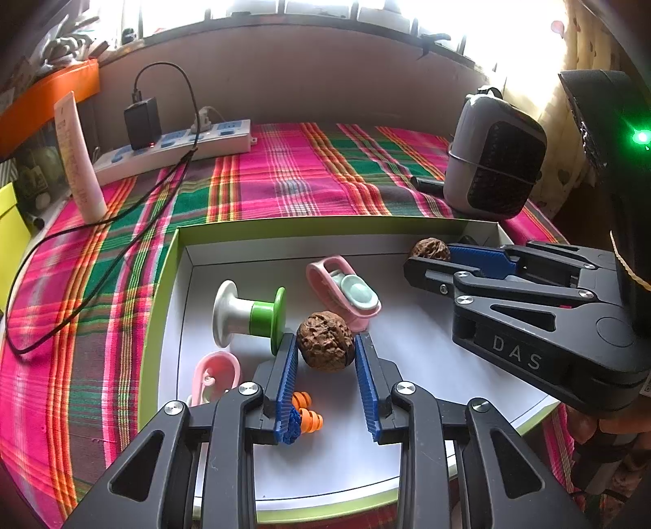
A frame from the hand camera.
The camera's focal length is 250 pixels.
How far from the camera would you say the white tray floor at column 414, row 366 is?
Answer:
12.9 centimetres.
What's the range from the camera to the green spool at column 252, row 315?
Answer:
Somewhere near 10.9 centimetres.
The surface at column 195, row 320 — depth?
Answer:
Depth: 13.1 centimetres.
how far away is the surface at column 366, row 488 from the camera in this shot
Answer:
That's 8.4 centimetres.
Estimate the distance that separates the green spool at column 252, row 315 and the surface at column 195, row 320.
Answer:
Looks like 5.0 centimetres.
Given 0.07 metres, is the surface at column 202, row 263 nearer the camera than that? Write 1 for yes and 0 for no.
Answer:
0
